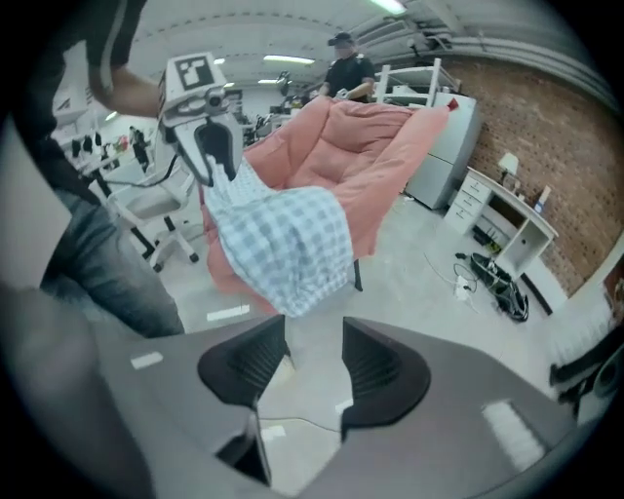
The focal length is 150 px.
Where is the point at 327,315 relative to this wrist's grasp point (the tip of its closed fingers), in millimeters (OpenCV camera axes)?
(58, 295, 543)

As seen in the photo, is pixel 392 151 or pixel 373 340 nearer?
pixel 373 340

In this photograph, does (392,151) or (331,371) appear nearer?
(392,151)

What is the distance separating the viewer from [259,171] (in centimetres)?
55.3

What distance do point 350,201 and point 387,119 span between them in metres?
0.422

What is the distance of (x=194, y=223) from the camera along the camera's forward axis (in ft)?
3.560

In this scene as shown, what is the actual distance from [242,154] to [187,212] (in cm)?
160.8

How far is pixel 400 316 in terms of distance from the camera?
648mm

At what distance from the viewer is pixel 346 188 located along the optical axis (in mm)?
260

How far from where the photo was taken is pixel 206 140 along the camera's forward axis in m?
0.165

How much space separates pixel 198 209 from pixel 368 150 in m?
1.653

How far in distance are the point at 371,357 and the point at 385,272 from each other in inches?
35.11

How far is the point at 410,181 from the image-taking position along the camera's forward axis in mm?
1799

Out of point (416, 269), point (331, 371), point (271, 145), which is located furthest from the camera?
point (416, 269)

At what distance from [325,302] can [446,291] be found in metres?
0.821

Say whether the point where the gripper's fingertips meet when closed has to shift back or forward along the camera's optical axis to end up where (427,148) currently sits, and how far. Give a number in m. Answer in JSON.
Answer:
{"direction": "forward", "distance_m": 0.150}

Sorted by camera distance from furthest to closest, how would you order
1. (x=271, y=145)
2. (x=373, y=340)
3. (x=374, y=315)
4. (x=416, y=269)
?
(x=416, y=269), (x=374, y=315), (x=271, y=145), (x=373, y=340)

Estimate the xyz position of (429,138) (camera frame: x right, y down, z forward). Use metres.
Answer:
(0.265, -0.243, 0.246)

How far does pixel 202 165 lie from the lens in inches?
5.87

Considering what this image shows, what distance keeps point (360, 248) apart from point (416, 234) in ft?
3.519

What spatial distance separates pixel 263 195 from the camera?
43.5 cm

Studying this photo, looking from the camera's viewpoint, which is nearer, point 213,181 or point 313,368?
point 213,181

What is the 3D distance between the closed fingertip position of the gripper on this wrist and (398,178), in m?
0.292

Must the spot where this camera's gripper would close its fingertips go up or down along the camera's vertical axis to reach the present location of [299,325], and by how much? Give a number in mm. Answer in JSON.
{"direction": "down", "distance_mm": 322}

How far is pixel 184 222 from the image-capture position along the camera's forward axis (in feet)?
3.509

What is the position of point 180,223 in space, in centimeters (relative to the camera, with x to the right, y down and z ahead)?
(-127.6, -17.6, 107.3)

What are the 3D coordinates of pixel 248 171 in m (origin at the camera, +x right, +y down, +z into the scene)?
(-0.251, -0.262, 0.475)
